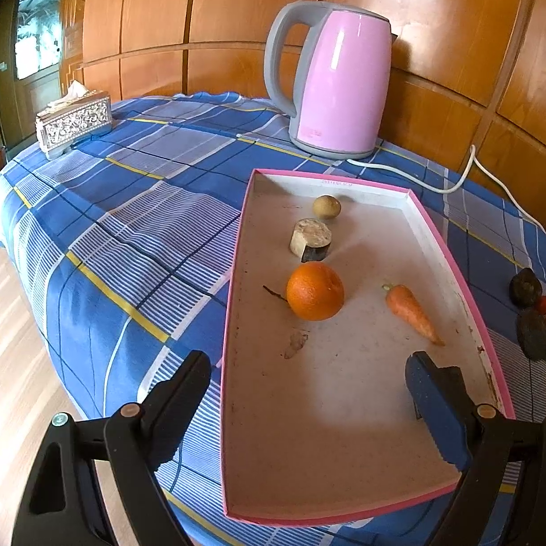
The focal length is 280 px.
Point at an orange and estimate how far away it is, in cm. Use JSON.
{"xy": [315, 291], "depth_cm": 17.2}
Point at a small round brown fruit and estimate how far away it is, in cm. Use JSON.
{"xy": [326, 206], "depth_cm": 26.2}
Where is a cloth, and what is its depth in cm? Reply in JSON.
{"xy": [130, 215], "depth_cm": 24.5}
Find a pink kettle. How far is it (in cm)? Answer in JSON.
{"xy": [338, 86], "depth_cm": 30.8}
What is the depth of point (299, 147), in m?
0.39
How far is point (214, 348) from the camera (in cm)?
17.0
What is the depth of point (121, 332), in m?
0.17
